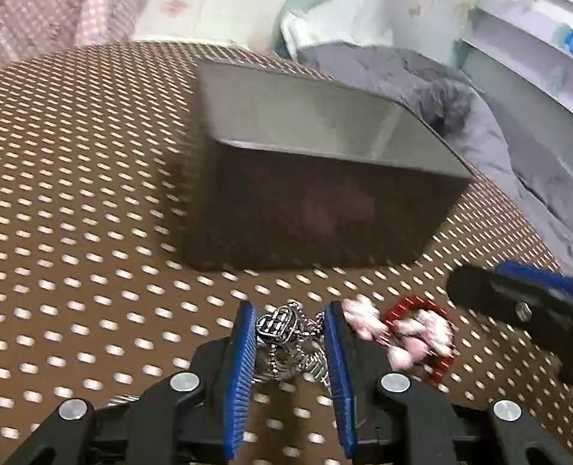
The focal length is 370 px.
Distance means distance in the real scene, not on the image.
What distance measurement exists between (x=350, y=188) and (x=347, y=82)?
4.149 ft

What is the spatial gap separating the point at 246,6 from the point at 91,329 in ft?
5.582

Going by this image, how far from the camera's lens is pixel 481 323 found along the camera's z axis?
0.195 metres

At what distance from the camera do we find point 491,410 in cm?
6.5

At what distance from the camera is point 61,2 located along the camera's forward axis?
63.7cm

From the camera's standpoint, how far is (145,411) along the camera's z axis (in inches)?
2.67

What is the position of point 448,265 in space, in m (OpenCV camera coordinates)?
(0.108, 0.022, 0.230)

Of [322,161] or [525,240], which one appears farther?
[525,240]

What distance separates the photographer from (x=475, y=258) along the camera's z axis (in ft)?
0.804

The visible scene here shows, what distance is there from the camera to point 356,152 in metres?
0.148

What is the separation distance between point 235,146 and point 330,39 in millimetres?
1725

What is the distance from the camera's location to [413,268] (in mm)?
215

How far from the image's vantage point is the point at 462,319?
194 mm

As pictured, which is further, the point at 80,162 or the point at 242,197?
the point at 80,162

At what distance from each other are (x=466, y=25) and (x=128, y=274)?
93.10 inches

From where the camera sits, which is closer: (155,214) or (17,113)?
(155,214)

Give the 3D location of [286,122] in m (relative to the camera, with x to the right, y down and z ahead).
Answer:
(0.000, -0.046, 0.150)

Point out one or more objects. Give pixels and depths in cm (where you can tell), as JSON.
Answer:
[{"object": "silver chain necklace", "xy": [285, 334]}, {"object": "red bead bracelet", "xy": [432, 331]}, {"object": "box", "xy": [319, 209], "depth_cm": 15.8}]
